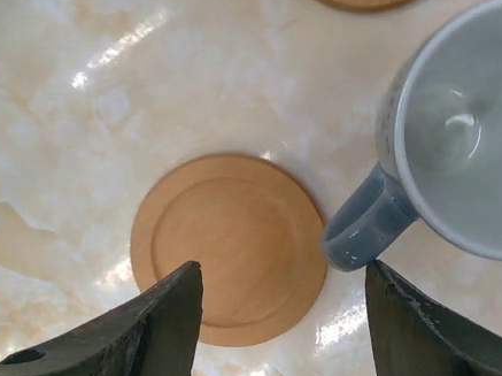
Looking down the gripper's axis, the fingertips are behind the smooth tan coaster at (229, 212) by 0.049 metres.
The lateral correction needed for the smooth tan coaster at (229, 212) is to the left.
